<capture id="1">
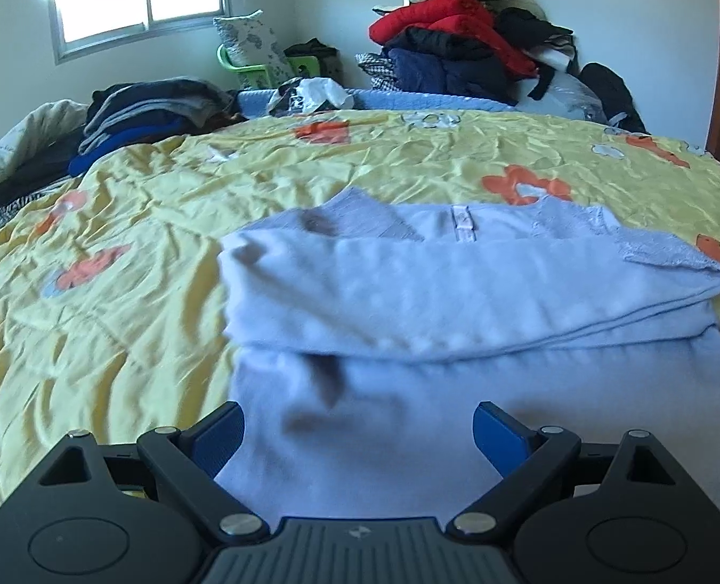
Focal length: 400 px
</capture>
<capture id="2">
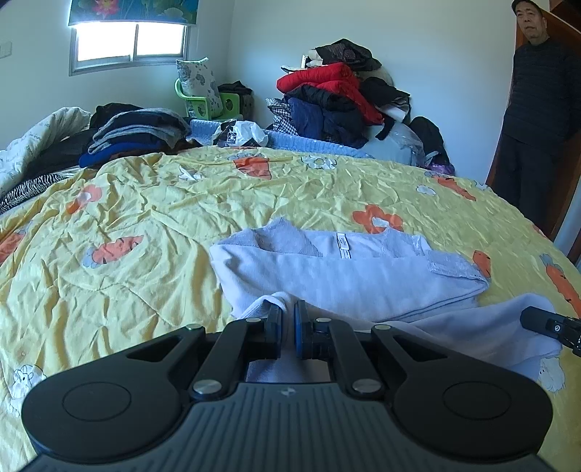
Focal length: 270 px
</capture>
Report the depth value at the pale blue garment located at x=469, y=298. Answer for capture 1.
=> 22.7 cm
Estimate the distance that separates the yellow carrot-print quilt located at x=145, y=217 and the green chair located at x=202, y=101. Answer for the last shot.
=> 179.9 cm
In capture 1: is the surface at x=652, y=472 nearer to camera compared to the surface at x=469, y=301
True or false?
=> True
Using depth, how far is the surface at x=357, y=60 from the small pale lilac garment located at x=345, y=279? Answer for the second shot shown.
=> 168.9 cm
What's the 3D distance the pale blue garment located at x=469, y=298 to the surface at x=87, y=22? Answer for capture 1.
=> 225.9 cm
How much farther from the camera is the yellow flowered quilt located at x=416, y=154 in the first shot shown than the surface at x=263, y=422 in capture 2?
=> 41.2 cm
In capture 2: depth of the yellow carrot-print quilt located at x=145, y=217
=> 39.7 cm
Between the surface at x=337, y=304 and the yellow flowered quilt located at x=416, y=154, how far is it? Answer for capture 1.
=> 30.9 cm
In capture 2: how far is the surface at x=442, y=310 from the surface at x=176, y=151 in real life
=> 70.7 cm
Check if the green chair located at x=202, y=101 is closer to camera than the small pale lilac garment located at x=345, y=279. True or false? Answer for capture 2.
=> False
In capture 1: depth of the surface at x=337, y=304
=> 21.8 cm
